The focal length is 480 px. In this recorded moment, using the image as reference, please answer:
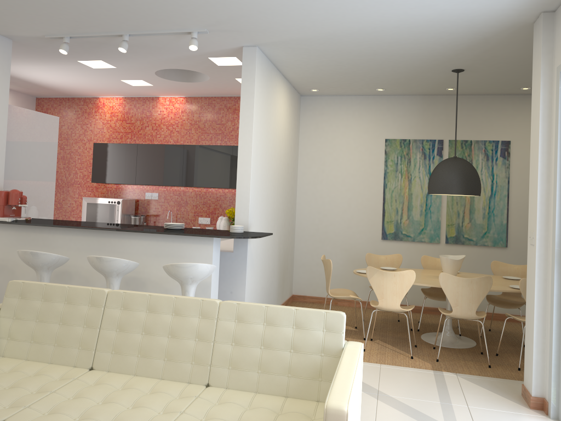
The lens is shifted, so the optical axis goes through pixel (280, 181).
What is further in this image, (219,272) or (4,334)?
(219,272)

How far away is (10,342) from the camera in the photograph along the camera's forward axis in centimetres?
324

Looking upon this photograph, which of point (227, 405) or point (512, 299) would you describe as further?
point (512, 299)

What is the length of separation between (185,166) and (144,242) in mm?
3038

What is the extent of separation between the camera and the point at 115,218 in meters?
7.73

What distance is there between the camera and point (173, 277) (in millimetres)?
4084

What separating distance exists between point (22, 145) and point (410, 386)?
16.5ft

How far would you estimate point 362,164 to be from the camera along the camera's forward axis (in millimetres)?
7331

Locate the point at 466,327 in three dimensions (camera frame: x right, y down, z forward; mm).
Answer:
(2434, 1905, 6346)

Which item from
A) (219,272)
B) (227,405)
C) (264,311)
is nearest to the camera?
(227,405)

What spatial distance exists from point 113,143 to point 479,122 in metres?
5.67

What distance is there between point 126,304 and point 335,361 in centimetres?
139

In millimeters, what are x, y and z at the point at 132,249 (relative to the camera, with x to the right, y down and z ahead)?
(-1445, 656, 4729)

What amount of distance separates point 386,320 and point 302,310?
3.98 meters

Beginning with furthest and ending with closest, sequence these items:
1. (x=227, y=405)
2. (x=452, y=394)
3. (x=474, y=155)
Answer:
1. (x=474, y=155)
2. (x=452, y=394)
3. (x=227, y=405)

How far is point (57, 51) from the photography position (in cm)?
573

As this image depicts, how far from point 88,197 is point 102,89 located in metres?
1.91

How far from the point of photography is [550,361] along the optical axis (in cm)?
373

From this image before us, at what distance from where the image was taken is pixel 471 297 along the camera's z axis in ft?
16.0

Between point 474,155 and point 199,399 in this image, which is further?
point 474,155

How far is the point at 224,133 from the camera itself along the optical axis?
7.86 m

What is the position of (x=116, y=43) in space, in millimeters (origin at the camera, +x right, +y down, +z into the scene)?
(-1798, -1520, 5314)

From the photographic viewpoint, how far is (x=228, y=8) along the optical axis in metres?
4.19
